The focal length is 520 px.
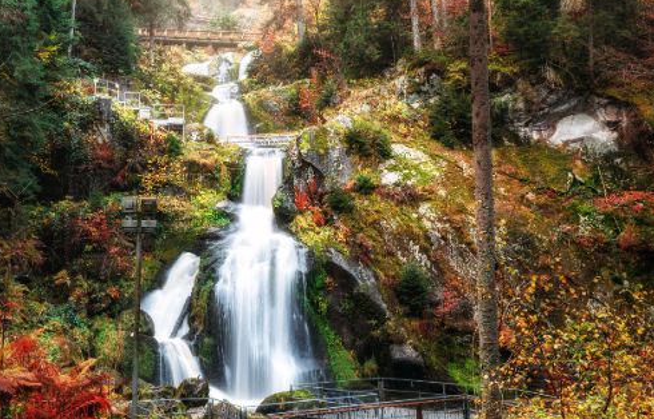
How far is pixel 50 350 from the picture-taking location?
12.3 metres

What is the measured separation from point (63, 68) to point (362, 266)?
14207mm

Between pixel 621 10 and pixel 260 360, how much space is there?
18495mm

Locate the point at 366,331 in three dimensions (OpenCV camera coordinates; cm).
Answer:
(119, 380, 1685)

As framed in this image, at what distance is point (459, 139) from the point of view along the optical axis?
850 inches

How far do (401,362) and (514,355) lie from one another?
5.04 meters

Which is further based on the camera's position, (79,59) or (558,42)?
(79,59)

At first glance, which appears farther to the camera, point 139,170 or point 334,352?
point 139,170

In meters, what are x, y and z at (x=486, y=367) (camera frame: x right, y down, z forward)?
(2.16, 2.14, 7.52)

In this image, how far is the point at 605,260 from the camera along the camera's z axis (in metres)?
17.5

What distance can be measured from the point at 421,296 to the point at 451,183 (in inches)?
184

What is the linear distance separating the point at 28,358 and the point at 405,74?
19541 millimetres

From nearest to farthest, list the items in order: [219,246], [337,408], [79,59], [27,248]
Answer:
[337,408], [27,248], [219,246], [79,59]

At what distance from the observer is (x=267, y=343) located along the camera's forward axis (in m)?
17.4

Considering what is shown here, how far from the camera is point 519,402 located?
11108 mm

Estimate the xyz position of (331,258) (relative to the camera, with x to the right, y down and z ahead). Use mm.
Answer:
(113, 1624, 17898)

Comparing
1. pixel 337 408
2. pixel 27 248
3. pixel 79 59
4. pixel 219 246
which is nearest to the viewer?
pixel 337 408

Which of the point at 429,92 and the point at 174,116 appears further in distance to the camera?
the point at 174,116

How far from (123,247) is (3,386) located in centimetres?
1260

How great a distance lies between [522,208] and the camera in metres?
18.4

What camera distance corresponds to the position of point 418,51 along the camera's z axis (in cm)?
2358

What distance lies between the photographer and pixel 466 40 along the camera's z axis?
73.1 ft

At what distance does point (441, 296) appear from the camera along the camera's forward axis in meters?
16.9
